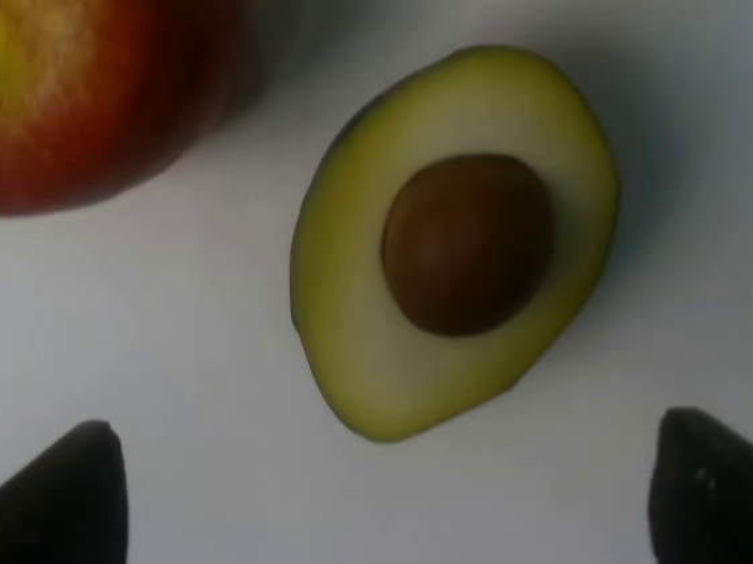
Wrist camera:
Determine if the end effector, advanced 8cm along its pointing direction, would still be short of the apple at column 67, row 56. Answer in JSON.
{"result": false}

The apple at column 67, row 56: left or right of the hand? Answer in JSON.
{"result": "left"}

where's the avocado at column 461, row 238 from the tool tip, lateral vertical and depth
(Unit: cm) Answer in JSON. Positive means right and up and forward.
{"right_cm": 1.6, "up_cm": 1.8, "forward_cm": 4.1}

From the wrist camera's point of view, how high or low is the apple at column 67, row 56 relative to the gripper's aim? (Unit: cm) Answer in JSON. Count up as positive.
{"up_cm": 5.2}

